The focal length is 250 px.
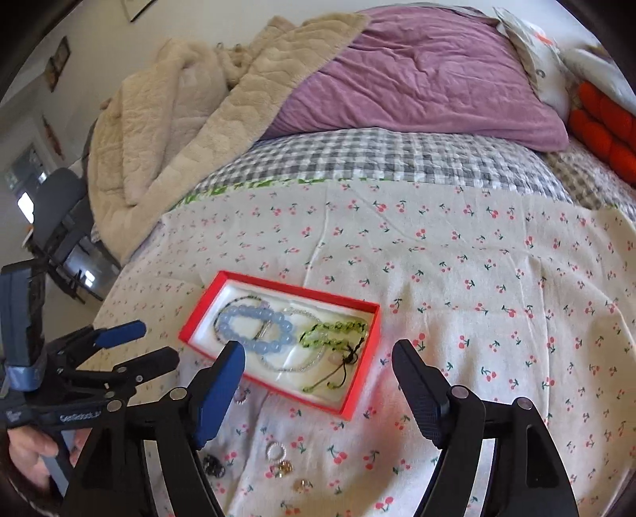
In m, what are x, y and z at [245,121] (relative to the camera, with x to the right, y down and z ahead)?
(-0.178, -0.385, 0.486)

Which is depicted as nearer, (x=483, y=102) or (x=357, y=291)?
(x=357, y=291)

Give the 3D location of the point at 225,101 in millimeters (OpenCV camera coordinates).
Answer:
(-255, -486, 503)

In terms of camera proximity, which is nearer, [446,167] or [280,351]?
[280,351]

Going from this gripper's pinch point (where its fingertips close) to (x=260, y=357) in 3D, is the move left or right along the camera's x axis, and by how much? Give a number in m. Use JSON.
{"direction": "left", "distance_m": 0.054}

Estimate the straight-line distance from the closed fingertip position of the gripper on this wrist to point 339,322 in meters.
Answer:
0.080

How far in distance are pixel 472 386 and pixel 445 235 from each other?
18.9 cm

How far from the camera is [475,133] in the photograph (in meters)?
0.376

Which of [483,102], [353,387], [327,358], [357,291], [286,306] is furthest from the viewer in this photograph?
[483,102]

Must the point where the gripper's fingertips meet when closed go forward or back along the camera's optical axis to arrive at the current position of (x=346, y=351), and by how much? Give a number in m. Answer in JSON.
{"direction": "forward", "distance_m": 0.062}

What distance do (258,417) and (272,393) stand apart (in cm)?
2.8

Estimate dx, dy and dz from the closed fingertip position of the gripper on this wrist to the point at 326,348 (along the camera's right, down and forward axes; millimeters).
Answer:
(5, 21, 69)

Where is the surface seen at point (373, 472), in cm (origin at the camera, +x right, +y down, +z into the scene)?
(4.3, 15.3, 14.7)

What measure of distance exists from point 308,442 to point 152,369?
0.141m

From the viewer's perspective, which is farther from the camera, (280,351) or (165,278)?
(165,278)

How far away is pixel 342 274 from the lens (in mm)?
274

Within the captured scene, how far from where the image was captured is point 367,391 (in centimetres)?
20.3

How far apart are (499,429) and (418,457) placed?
4.63 inches

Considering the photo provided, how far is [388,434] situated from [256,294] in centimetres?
18.3

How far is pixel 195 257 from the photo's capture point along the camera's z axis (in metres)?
0.347

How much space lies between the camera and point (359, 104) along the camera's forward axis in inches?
17.02

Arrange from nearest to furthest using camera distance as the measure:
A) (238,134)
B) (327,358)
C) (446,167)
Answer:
(327,358), (446,167), (238,134)

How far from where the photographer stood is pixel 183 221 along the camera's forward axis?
1.463 ft

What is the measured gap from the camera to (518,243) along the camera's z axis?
0.236m

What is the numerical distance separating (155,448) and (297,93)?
2.282 ft

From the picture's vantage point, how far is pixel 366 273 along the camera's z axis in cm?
26.6

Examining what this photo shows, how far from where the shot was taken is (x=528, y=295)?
19.5 centimetres
